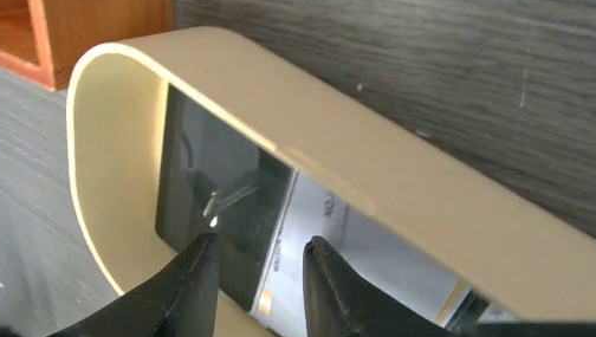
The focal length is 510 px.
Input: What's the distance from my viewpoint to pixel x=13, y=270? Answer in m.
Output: 0.407
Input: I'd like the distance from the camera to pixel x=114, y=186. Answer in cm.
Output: 18.9
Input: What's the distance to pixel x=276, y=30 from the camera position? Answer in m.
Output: 0.157
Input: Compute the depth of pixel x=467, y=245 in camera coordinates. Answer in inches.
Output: 4.0
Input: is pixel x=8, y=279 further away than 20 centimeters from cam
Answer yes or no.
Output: Yes.
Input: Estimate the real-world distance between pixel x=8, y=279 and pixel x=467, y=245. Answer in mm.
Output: 439
